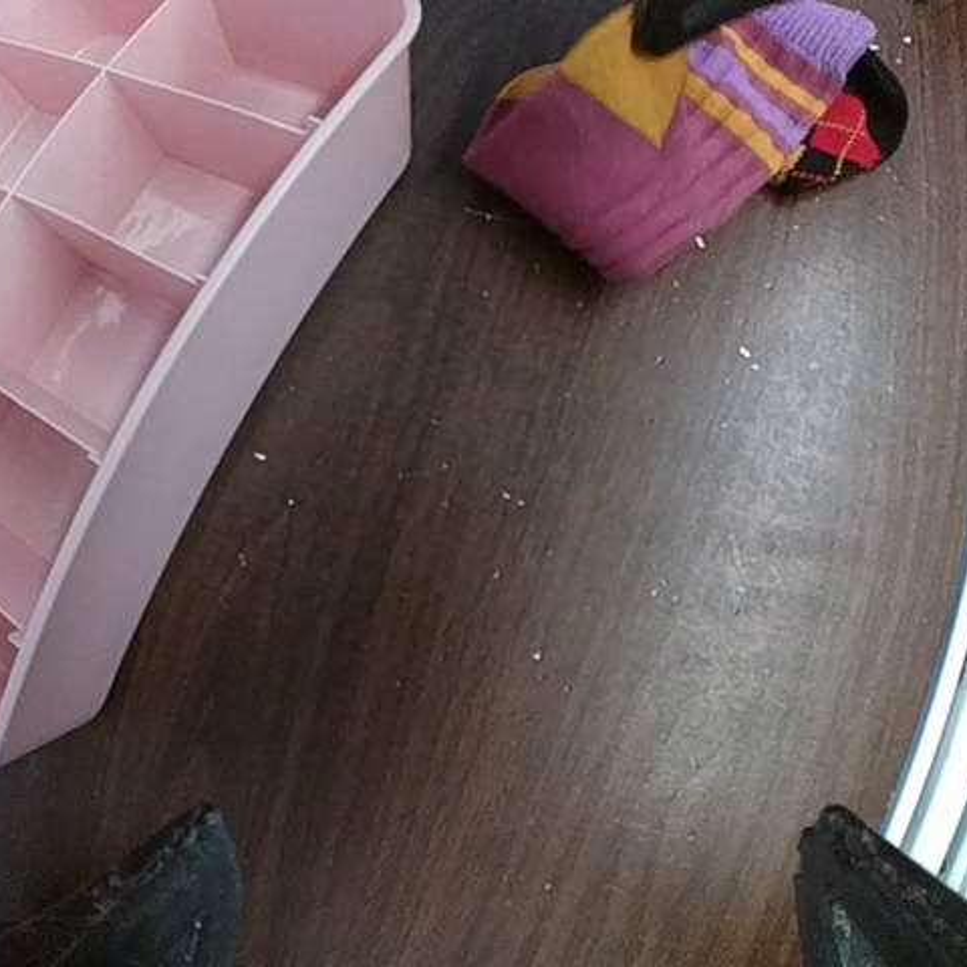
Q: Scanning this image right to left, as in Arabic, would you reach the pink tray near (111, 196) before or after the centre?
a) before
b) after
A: b
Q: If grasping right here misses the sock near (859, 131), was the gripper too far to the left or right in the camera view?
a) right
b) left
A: b
